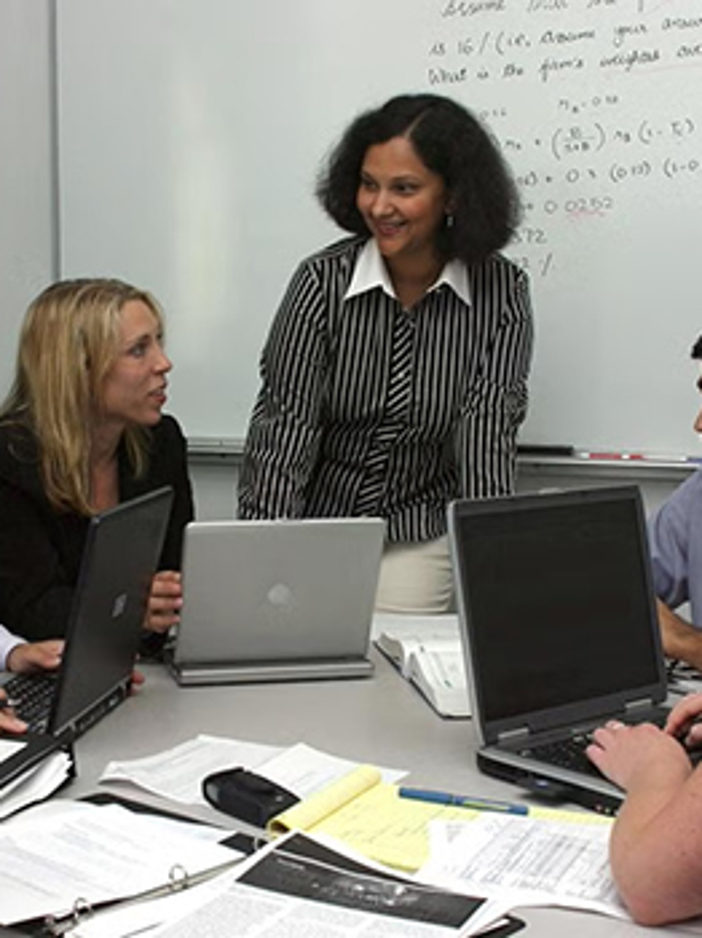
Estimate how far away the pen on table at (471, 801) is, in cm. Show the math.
Opposite edges: (397, 791), (529, 812)
True size ≈ 15.2 cm
Size in the image = √((529 − 397)² + (812 − 791)²) = 134 px
Focal length ≈ 1370 px
Distance from the camera = focal length × true size / size in the image = 1370 × 15.2 / 134 = 155.4 cm
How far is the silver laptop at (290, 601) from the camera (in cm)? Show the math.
Opposite edges: (181, 601), (376, 601)
True size ≈ 29.3 cm
Size in the image = 376 − 181 = 195 px
Distance from the camera = focal length × true size / size in the image = 1370 × 29.3 / 195 = 205.9 cm
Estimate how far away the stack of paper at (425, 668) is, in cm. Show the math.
Opposite edges: (445, 614), (445, 719)
True size ≈ 16.0 cm
Size in the image = 719 − 614 = 105 px
Distance from the camera = focal length × true size / size in the image = 1370 × 16.0 / 105 = 208.8 cm
